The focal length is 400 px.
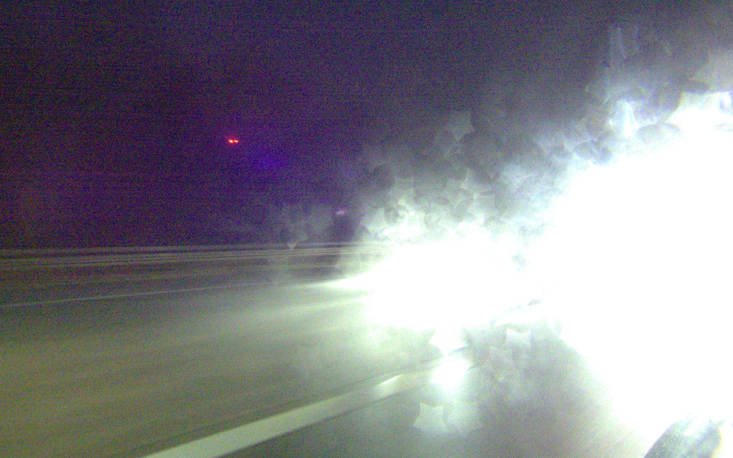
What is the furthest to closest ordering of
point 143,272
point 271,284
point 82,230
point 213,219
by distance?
point 213,219 → point 82,230 → point 143,272 → point 271,284

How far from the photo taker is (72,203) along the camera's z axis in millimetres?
17442

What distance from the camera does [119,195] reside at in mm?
19457

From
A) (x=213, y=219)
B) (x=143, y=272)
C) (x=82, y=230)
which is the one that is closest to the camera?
(x=143, y=272)

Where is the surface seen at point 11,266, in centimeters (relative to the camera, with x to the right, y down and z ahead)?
(-923, 95, 1036)

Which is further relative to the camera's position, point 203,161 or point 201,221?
point 203,161

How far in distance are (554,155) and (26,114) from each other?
47.3 meters

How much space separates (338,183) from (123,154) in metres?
12.5

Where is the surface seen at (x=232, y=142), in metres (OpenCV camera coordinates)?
(-7.15, -4.44, 21.09)

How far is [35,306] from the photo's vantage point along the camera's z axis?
7.42m

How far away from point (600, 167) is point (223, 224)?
216ft

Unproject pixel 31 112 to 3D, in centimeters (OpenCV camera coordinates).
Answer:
(-1472, -491, 1741)

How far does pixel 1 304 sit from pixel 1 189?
12104 mm

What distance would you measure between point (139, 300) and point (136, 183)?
1065 centimetres

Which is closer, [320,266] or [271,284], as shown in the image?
[271,284]

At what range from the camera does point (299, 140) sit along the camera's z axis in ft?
73.9

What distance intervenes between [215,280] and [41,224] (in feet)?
36.2

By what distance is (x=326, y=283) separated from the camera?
10670mm

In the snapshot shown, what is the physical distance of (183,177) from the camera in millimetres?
21381

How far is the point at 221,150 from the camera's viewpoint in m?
22.5

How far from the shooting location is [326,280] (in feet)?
36.7

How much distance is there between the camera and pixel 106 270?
12.4 meters

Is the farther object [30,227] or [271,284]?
[30,227]
